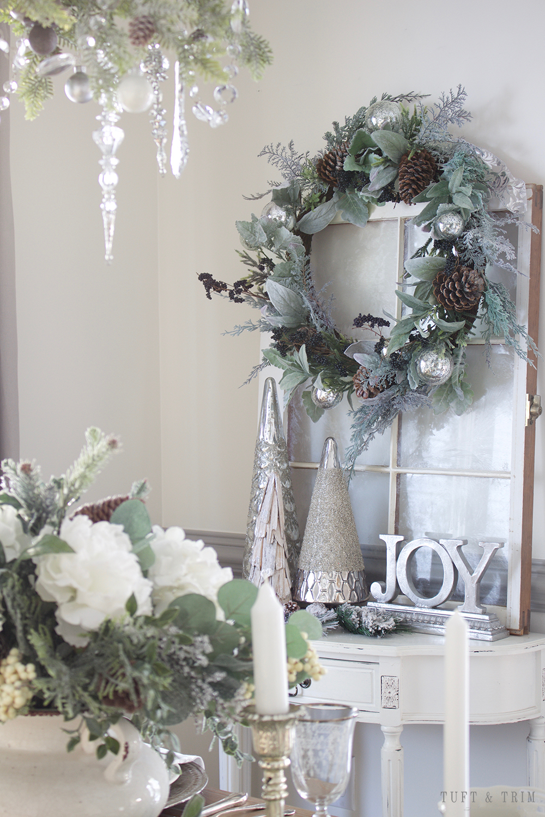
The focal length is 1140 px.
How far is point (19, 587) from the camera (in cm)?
102.8
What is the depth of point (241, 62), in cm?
113.8
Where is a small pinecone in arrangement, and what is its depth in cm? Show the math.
Pixel: (101, 509)
Edge pixels: (73, 516), (130, 498)
Size in pixels = sqrt((130 - 73)**2 + (516 - 498)**2) = 60 px
Real size ~ 5.6 cm
Distance = focal length * real size / size in pixels = 1140 * 5.6 / 60 = 106.4 cm
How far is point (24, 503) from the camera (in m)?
1.064
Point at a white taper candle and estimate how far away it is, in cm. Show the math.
Pixel: (269, 653)
Edge pixels: (266, 584), (272, 713)
Size in pixels = sqrt((272 - 266)**2 + (713 - 584)**2) = 129 px
Real size ~ 10.9 cm
Distance = focal length * real size / size in pixels = 1140 * 10.9 / 129 = 96.3 cm
